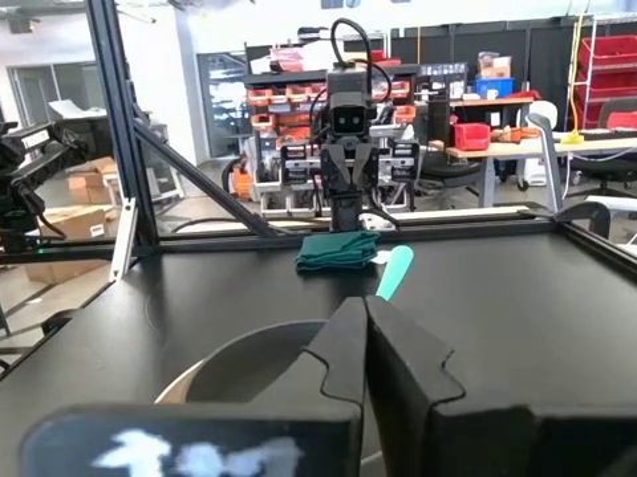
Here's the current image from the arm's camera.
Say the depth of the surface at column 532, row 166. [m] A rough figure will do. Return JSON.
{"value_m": 4.0}
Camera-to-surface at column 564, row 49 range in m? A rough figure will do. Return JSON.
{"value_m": 3.9}
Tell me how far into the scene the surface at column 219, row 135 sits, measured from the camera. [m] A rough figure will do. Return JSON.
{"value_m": 4.6}
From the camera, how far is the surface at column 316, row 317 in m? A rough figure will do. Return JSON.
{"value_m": 0.5}
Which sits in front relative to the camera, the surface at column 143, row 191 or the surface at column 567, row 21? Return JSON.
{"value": "surface at column 143, row 191"}
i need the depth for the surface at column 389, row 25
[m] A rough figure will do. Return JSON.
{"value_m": 3.9}
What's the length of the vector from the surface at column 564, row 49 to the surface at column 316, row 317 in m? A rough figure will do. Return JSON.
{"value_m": 4.4}
